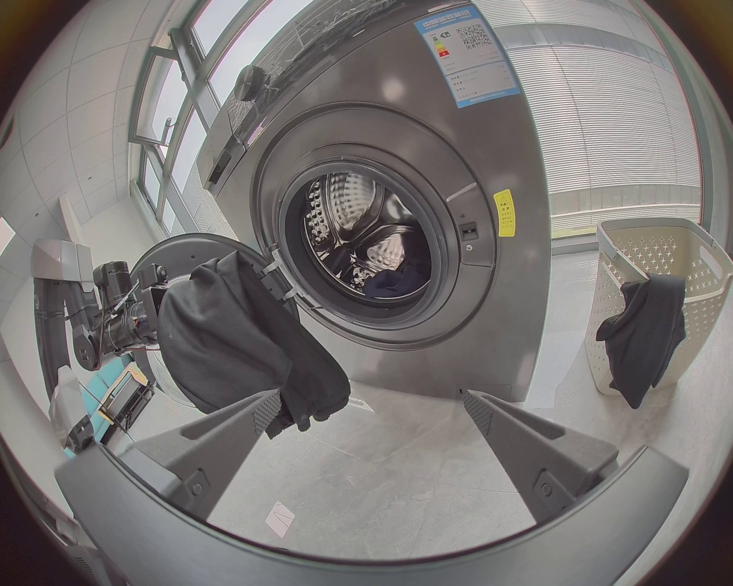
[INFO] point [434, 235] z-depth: 24.5cm
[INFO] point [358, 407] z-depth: 59.6cm
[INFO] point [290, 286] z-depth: 45.5cm
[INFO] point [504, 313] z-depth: 26.2cm
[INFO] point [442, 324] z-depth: 33.6cm
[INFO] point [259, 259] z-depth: 39.4cm
